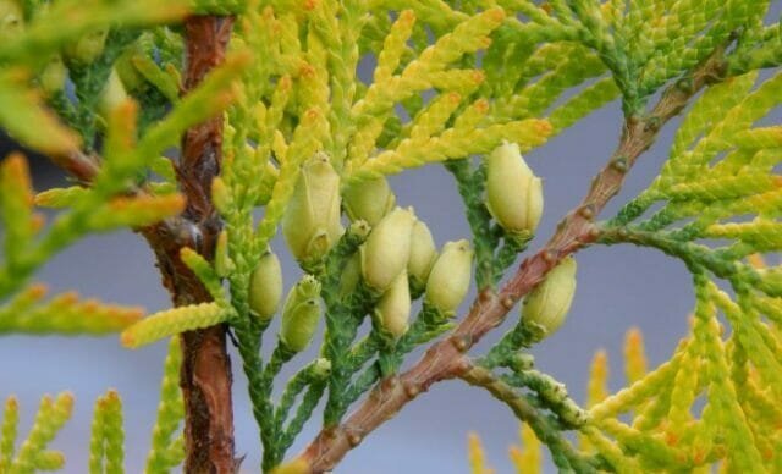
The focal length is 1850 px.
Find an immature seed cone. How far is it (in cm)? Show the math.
Position in the image: (313, 211)
Opposite edges: (306, 262), (321, 153)
Apparent span = sqrt((321 - 306)**2 + (262 - 153)**2) = 110 px
Actual span ~ 1.1 cm
Distance = focal length * actual span / apparent span = 1850 * 1.1 / 110 = 18.5 cm
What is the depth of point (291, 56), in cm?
18.4
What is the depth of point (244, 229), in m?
0.175
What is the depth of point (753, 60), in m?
0.192
